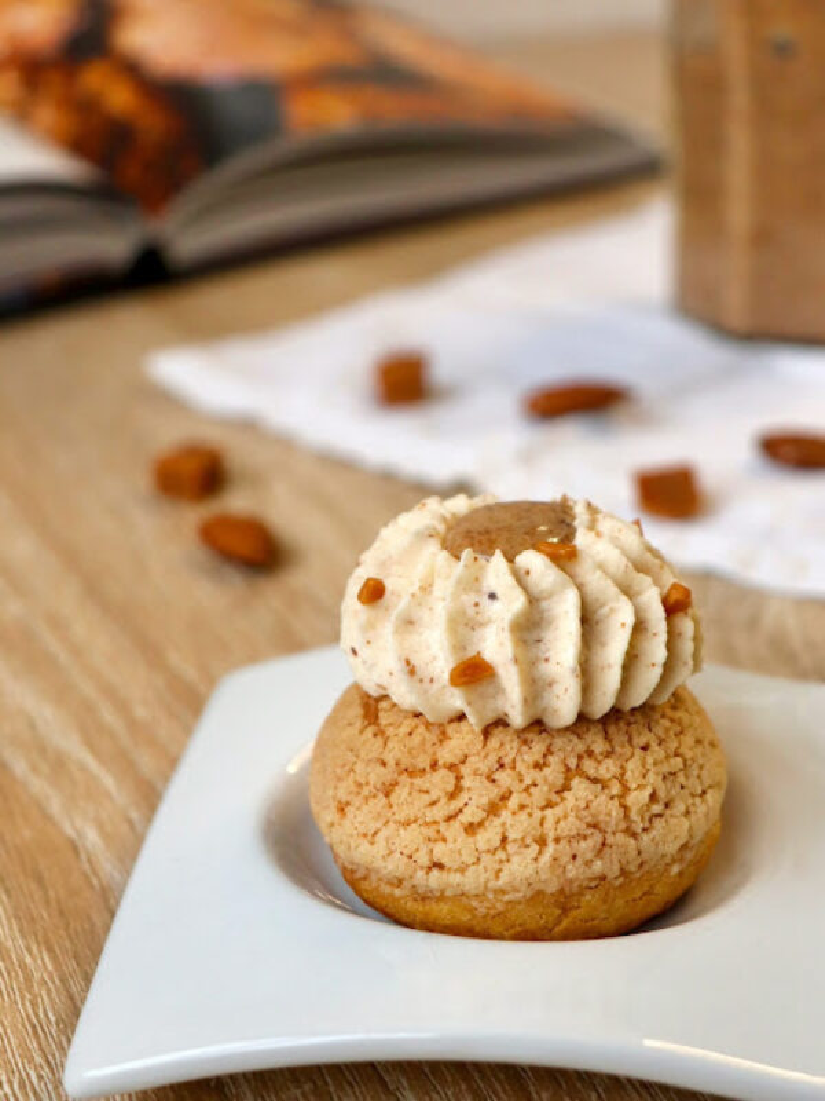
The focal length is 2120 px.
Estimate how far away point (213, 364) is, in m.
0.528
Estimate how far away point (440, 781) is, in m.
0.271
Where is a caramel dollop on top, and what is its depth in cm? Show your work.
Location: (512, 527)
Edges: (444, 538), (572, 518)
Apparent span = √((572 − 444)² + (538 − 518)²) = 130 px
True span ≈ 1.7 cm
Distance = focal length × true span ÷ apparent span = 2120 × 1.7 ÷ 130 = 27.7 cm
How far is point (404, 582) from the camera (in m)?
0.283
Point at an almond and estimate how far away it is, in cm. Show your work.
Location: (572, 398)
Edges: (524, 405), (629, 392)
Apparent span = √((629 − 524)² + (405 − 392)²) = 106 px
True span ≈ 2.3 cm
Distance = focal length × true span ÷ apparent span = 2120 × 2.3 ÷ 106 = 46.0 cm
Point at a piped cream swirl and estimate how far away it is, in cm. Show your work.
Location: (517, 621)
Edges: (341, 610), (696, 632)
Apparent span = √((696 − 341)² + (632 − 610)²) = 356 px
True span ≈ 4.6 cm
Distance = focal length × true span ÷ apparent span = 2120 × 4.6 ÷ 356 = 27.4 cm
